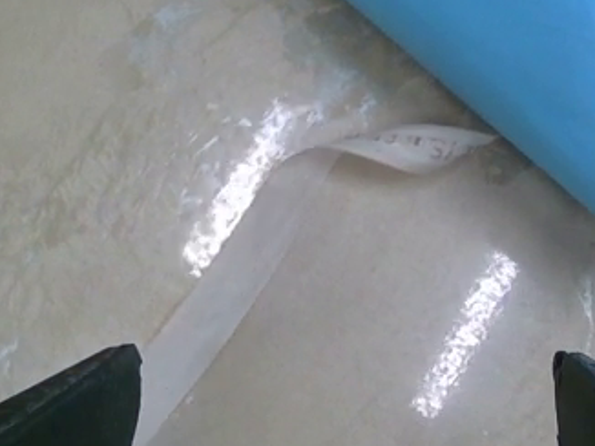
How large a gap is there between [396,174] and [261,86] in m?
0.07

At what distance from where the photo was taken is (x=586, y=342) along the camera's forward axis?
317mm

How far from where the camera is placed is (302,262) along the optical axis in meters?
0.31

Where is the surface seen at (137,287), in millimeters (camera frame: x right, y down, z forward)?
(-66, 27, 306)

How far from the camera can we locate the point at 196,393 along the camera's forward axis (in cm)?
30.2

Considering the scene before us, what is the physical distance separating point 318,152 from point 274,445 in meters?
0.13

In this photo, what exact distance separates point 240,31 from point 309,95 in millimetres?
41

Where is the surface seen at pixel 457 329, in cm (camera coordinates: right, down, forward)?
(7.2, 4.8, 31.3)

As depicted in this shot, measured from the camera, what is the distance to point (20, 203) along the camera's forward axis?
0.31 m

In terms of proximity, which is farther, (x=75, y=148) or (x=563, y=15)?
(x=75, y=148)

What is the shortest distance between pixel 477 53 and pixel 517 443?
0.565ft

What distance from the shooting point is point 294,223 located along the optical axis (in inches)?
12.37

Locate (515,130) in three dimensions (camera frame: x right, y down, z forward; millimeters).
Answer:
(87, -37, 277)

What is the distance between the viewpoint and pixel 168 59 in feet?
1.05

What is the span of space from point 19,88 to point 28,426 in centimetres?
23.8

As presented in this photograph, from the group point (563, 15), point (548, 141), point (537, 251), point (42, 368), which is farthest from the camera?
point (537, 251)

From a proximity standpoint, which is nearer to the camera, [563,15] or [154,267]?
[563,15]

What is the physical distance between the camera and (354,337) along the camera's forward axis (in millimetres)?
310

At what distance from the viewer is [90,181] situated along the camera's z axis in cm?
31.1

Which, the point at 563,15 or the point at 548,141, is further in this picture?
the point at 548,141

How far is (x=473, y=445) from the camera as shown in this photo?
1.007ft

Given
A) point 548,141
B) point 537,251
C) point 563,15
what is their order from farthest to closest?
point 537,251
point 548,141
point 563,15

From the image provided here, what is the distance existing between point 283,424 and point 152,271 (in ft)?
0.28
